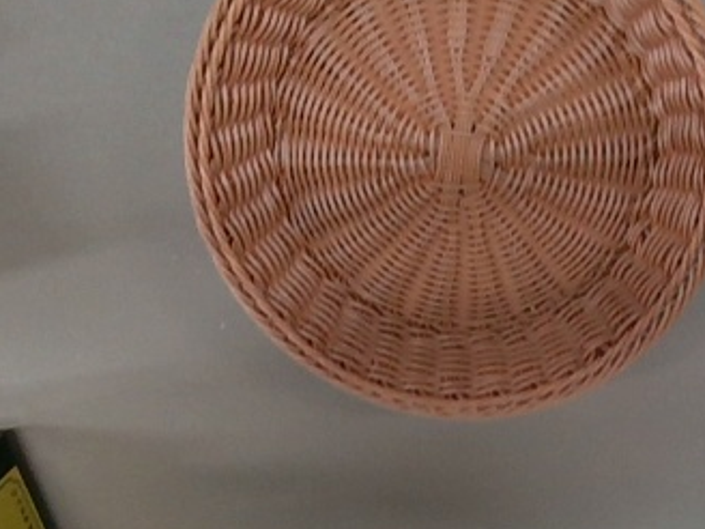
(1) How far off is the surface at (385, 67) from the surface at (617, 41)?
Solution: About 12.8 cm
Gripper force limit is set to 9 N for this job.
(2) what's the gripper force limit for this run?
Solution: 9 N
(3) If I drew a straight line from the surface at (20, 366) to the surface at (383, 484), how long would it be?
Solution: About 25.8 cm
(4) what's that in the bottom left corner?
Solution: a black and yellow object, partly cut off
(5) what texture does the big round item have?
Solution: woven, wicker-like
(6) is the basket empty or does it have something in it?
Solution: The basket is empty.
(7) If I drew a straight line from the basket at (461, 134) to the surface at (87, 155), how long would it be?
Solution: About 22.8 cm
